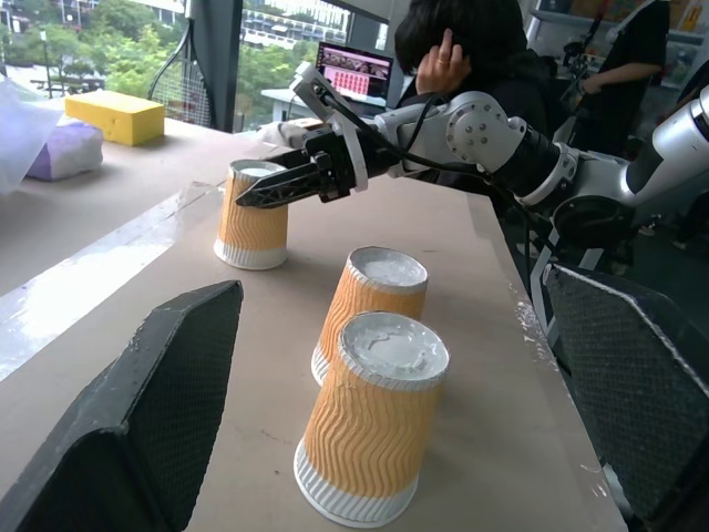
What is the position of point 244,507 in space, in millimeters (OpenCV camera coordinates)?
(-53, 115, 208)

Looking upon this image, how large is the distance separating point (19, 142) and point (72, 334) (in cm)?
24.6

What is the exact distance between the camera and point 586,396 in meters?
0.084

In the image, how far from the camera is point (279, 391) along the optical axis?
27.6cm

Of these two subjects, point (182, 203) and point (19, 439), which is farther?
point (182, 203)

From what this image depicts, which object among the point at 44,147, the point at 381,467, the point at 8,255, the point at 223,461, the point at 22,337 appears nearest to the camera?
the point at 381,467

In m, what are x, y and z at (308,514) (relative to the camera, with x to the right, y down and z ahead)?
(-0.022, 0.121, 0.211)

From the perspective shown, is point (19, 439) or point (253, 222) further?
point (253, 222)

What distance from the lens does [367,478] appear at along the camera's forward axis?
0.201 metres

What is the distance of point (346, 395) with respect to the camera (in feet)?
0.631

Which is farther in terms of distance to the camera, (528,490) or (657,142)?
(657,142)

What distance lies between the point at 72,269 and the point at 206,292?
31.7 cm

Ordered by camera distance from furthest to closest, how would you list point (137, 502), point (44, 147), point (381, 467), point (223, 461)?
point (44, 147) > point (223, 461) > point (381, 467) > point (137, 502)

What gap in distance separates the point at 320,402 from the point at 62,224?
331mm

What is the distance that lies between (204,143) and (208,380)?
692 mm

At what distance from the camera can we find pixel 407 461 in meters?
0.203

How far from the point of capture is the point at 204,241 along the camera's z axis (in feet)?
1.385

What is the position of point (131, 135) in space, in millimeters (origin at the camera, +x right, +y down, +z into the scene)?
(-313, -184, 607)

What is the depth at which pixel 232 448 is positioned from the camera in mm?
234

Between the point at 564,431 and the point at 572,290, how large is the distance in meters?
0.256

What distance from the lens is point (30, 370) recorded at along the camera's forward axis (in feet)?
0.815

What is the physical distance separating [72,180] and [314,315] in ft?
1.109

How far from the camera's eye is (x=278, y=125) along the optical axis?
3.540 feet
